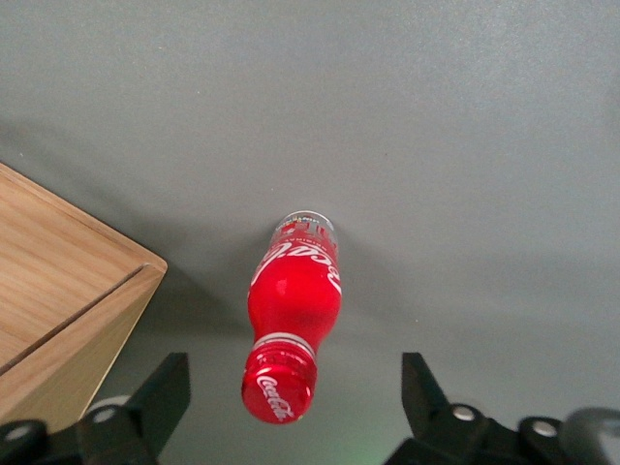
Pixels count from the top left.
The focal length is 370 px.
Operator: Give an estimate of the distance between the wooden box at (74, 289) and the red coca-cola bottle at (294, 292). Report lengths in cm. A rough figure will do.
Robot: Somewhere around 14 cm.
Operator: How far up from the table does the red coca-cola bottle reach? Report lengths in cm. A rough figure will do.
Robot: I'd say 19 cm.
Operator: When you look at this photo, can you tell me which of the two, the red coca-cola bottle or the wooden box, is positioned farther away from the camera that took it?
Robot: The wooden box is the farther one.
